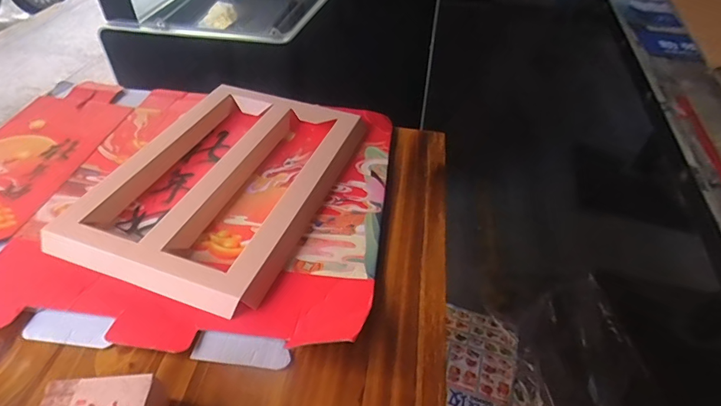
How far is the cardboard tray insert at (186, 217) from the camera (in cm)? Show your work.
Edges: (40, 245), (364, 124)
Actual size ≈ 48.5 cm
Apparent size = √((364 - 40)² + (245 - 124)²) = 346 px
Focal length ≈ 430 px
Distance from the camera = focal length · actual size / apparent size = 430 · 48.5 / 346 = 60.3 cm
